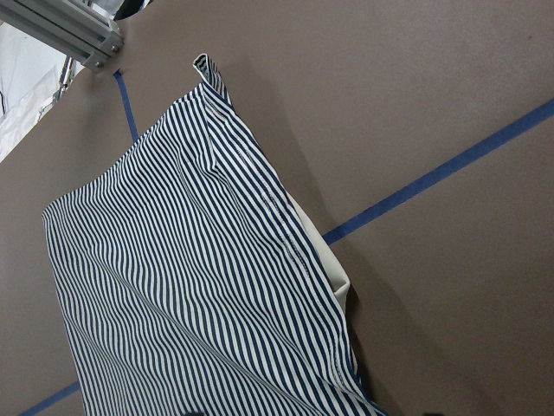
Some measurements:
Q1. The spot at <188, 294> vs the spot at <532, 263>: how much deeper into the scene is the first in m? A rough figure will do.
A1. Around 0.13 metres, I think.

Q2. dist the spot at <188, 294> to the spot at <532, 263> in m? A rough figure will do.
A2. I get 0.28 metres.

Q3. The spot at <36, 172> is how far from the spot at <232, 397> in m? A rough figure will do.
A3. That's roughly 0.46 metres.

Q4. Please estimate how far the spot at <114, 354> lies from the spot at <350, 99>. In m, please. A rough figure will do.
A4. About 0.35 metres, straight-line.

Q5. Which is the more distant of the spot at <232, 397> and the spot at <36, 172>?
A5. The spot at <36, 172>.

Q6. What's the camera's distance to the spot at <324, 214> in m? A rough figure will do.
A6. 0.33 metres.

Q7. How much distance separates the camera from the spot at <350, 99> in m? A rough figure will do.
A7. Estimated at 0.34 metres.

